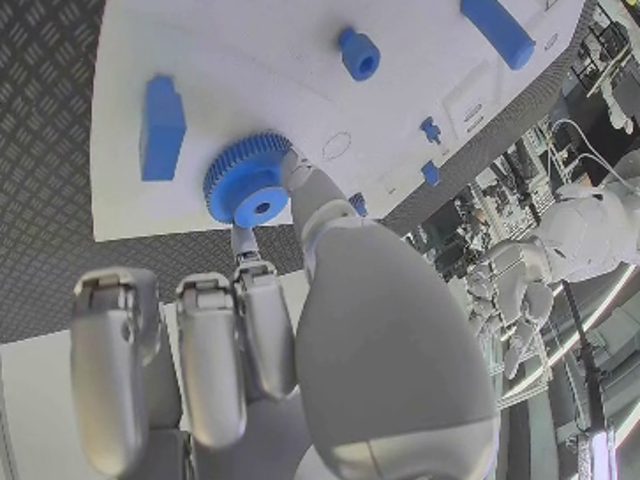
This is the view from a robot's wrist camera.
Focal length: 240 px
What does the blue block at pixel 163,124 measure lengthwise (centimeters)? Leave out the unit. 3.3
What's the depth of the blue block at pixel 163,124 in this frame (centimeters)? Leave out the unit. 6.2
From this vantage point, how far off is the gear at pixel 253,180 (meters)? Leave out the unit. 0.125
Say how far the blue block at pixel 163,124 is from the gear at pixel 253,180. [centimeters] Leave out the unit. 6.5
